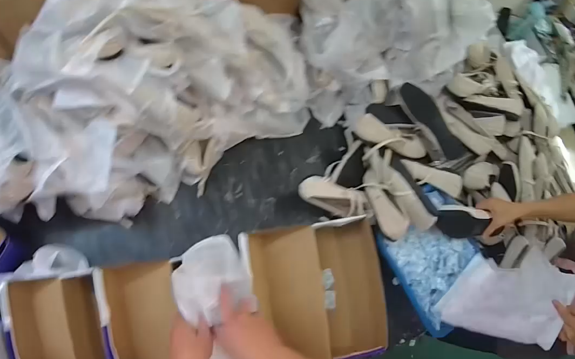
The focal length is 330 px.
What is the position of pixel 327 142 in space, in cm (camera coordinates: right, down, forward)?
(10.4, -9.4, 84.0)

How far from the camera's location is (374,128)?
72.9 cm

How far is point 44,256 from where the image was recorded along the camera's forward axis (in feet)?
1.868

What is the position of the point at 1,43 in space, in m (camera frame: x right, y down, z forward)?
(-0.657, -0.332, 0.512)

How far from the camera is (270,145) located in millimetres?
815

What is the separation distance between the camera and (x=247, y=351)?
0.462 meters

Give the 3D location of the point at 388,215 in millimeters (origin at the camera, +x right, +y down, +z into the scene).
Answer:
(212, 73, 665)

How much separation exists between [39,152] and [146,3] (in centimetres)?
36.3

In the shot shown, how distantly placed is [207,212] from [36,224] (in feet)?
1.495

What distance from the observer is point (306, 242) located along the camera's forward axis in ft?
2.196

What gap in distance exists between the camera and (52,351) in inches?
21.05

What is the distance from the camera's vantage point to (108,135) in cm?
57.5

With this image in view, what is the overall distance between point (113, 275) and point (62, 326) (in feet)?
0.561

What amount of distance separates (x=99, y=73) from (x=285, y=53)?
40.9 cm

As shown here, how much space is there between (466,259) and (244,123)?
663 mm

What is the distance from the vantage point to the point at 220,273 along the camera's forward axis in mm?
563

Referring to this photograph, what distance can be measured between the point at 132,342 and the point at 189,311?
0.594 ft

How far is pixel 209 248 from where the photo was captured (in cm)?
55.7
